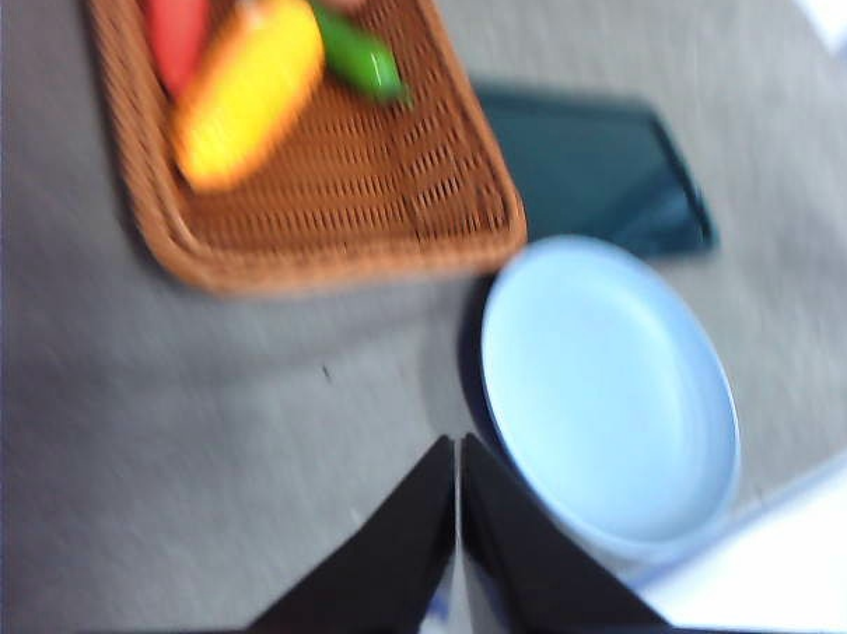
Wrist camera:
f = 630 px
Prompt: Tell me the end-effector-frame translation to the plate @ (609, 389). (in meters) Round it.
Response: Right: 0.10 meters, down: 0.13 meters, forward: 0.27 meters.

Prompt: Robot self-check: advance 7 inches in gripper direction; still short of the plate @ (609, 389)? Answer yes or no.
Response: Yes.

